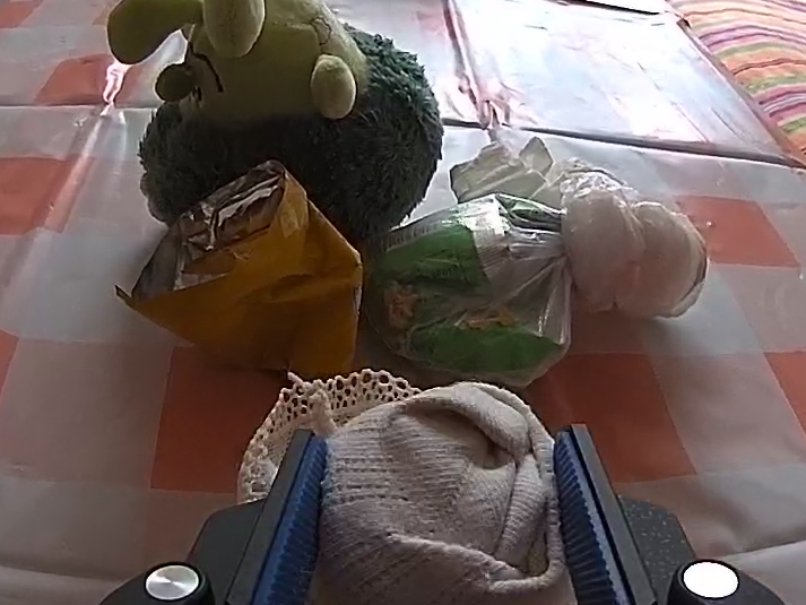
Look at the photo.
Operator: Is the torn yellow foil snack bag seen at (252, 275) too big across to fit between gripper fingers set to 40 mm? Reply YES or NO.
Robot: YES
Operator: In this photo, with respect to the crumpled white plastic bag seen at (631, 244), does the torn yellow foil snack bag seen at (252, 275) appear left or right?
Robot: left
